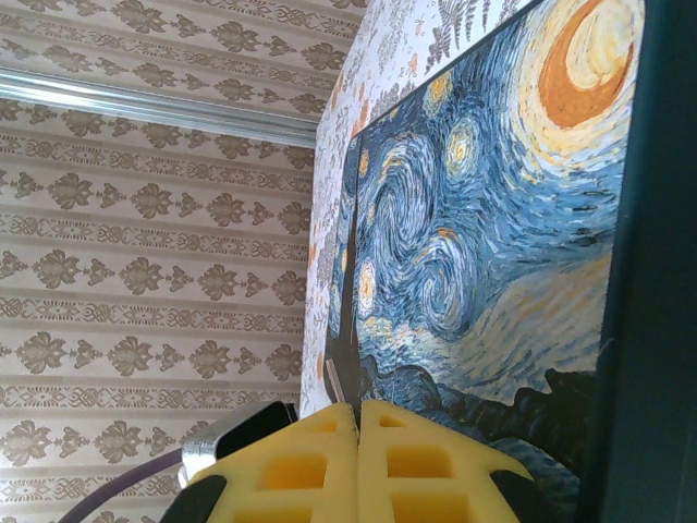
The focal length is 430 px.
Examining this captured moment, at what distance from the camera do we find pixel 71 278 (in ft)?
2.410

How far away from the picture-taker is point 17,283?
711 mm

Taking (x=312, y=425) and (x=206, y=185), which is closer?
(x=312, y=425)

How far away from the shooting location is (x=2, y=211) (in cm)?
72.4

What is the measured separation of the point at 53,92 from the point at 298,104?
440mm

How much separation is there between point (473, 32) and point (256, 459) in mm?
268

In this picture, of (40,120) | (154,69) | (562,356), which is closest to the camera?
(562,356)

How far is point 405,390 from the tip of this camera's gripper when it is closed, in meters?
0.029

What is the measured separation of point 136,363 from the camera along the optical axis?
29.08 inches

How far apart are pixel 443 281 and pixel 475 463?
47 millimetres

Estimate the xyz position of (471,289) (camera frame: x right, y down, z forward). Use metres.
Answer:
(0.026, 0.006, 0.092)

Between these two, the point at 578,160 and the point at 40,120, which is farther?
the point at 40,120

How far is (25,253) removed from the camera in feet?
2.371

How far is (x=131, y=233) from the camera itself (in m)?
0.773

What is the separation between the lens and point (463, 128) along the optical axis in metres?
0.101

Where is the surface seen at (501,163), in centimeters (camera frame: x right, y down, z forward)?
(3.0, -1.9, 8.5)

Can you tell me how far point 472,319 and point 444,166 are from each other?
4.1cm

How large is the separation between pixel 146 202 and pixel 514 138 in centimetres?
82.5

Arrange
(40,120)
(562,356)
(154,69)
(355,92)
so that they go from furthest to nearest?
(40,120) > (154,69) > (355,92) > (562,356)

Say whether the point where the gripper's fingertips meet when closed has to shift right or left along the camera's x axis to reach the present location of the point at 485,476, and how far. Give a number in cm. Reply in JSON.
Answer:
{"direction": "right", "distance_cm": 1.8}

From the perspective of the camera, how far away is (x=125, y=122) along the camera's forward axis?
0.803m

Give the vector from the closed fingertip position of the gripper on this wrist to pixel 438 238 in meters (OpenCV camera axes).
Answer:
(0.021, -0.041, 0.015)

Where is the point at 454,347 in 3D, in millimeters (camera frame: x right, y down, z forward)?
(23, 19, 96)

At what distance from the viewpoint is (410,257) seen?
0.124 meters

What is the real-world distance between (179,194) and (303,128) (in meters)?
0.277

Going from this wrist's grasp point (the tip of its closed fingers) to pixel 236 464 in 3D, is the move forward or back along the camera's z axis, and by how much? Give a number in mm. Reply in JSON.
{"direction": "back", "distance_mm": 27}

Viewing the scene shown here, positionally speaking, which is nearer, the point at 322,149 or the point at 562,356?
the point at 562,356
